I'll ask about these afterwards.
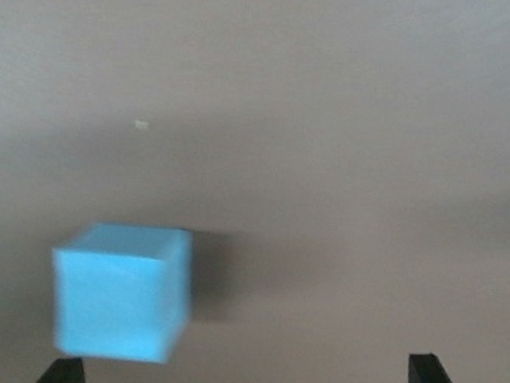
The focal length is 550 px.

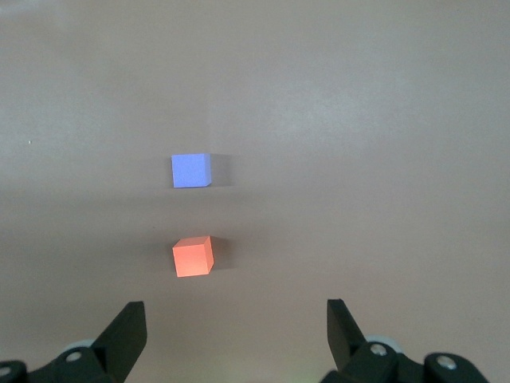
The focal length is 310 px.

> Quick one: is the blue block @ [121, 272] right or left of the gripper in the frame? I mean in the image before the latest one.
Left
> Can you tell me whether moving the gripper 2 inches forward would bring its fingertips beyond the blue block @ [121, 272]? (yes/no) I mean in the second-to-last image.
No
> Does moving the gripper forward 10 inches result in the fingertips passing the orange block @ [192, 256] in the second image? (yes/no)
No
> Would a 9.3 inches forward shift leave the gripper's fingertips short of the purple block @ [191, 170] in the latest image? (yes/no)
Yes
